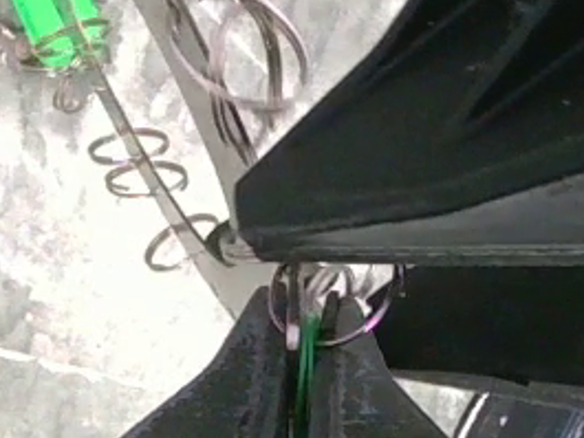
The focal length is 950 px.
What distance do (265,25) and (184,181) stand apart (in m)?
0.06

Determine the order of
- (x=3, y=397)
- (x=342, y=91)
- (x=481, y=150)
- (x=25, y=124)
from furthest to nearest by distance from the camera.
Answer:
1. (x=3, y=397)
2. (x=25, y=124)
3. (x=342, y=91)
4. (x=481, y=150)

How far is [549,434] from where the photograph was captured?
0.45 m

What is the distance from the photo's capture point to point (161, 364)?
0.35 metres

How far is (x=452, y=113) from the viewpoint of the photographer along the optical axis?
4.05 inches

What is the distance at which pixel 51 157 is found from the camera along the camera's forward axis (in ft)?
1.02

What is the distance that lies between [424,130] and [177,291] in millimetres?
248

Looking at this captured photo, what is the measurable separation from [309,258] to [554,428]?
0.36 m

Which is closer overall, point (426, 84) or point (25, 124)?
point (426, 84)

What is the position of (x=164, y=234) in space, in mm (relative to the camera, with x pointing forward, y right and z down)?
(332, -43, 5)

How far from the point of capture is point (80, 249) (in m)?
0.32

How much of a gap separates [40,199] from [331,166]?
21.6 centimetres

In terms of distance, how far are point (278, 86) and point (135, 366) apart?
0.369 ft

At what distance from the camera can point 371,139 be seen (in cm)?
11.2

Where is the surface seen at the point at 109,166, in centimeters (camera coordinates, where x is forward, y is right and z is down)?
(31.7, -5.9, -1.8)

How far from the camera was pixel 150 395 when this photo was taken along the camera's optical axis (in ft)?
1.16

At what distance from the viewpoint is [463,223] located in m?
0.10

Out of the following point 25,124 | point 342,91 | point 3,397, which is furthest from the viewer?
point 3,397

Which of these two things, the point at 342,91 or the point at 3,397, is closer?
the point at 342,91

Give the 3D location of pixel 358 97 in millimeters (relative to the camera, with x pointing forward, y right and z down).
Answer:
(119, 8, -15)

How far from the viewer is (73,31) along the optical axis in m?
0.29

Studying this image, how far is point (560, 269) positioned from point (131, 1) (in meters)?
0.21

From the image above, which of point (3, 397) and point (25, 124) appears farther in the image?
point (3, 397)
